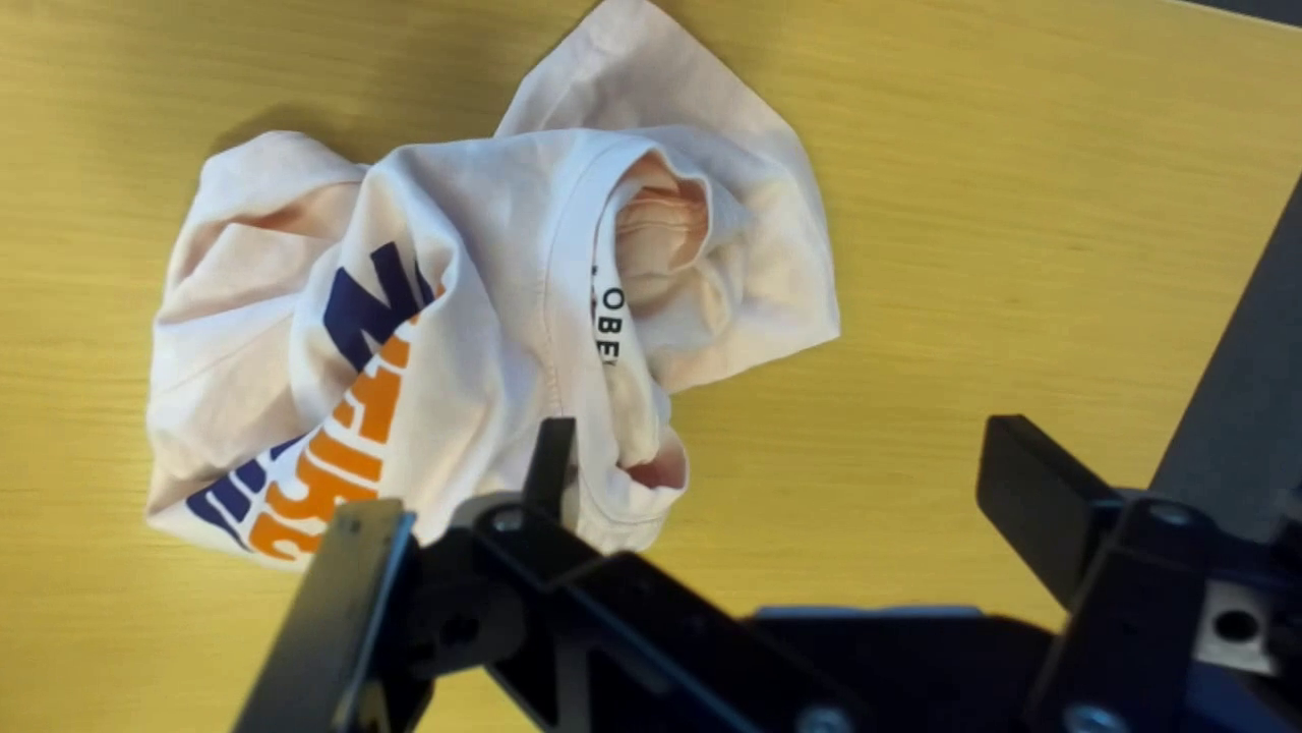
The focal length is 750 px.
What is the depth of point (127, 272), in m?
0.266
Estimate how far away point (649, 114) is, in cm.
27.9
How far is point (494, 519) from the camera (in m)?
0.115
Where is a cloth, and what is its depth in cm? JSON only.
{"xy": [557, 268], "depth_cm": 24.2}
